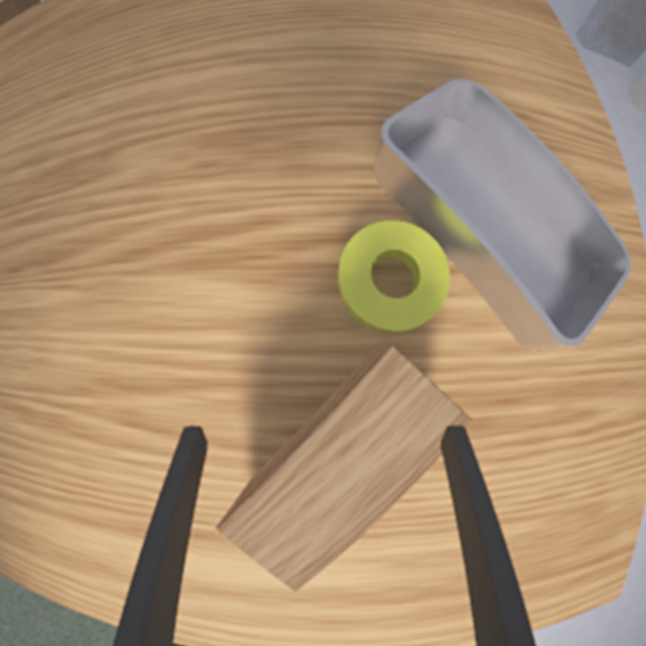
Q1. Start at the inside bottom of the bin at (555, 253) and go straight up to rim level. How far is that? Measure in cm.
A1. Approx. 5 cm

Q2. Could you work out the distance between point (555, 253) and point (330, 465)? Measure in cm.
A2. Approx. 23 cm

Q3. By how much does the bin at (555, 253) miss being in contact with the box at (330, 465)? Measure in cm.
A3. Approx. 8 cm

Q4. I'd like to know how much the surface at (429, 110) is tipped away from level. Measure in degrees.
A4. Approx. 89 degrees

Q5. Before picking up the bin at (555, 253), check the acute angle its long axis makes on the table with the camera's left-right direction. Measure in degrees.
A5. Approx. 50 degrees

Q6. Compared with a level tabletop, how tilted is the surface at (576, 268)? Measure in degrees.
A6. Approx. 1 degree

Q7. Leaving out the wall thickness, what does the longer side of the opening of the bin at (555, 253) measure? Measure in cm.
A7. Approx. 18 cm

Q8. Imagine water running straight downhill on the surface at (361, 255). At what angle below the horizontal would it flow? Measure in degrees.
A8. Approx. 0 degrees

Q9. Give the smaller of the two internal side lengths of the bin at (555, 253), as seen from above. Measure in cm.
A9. Approx. 9 cm

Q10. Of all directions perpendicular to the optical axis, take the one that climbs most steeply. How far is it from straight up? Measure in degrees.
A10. Approx. 84 degrees

